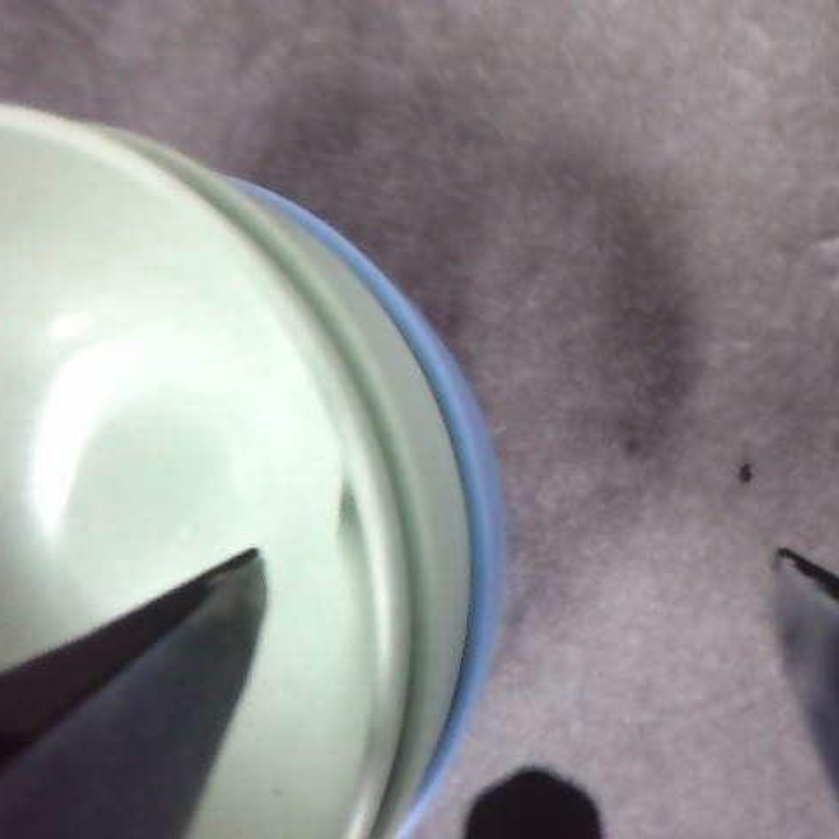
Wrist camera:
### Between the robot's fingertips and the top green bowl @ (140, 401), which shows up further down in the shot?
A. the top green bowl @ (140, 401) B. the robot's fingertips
B

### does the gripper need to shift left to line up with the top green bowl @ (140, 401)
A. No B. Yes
B

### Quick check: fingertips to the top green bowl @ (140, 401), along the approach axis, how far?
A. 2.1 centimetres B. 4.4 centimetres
B

